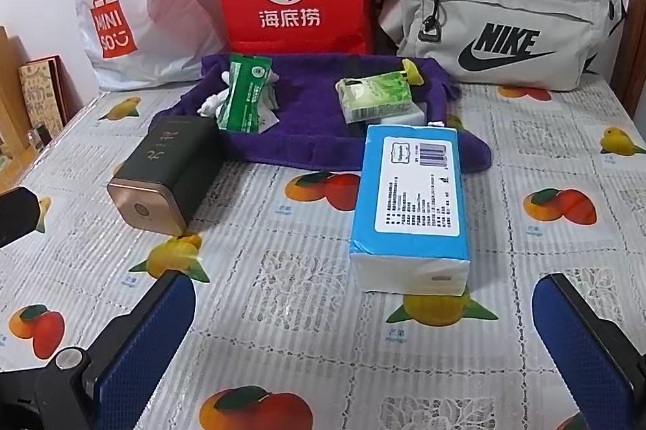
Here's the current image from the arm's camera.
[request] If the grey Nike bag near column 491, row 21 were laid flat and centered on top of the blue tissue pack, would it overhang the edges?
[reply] yes
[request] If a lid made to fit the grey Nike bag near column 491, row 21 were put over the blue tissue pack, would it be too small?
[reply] no
